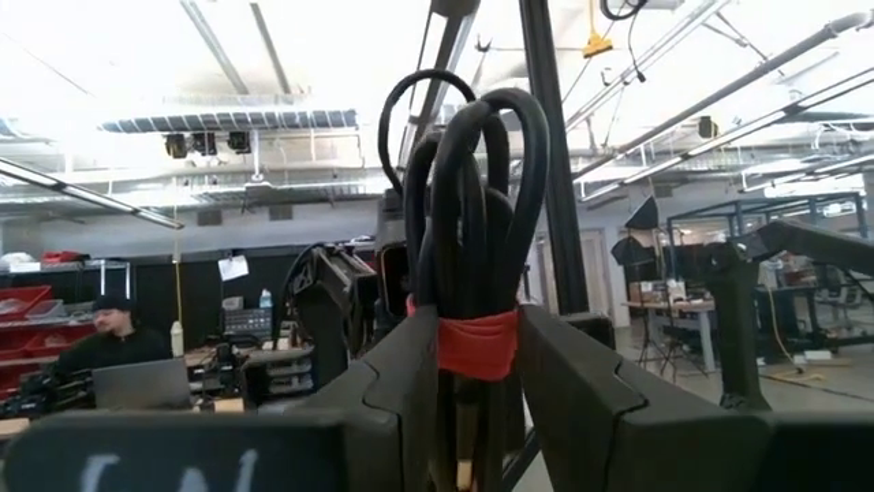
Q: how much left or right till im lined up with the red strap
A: To be in line with the red strap, the fingertips should slide 0.1 centimetres left.
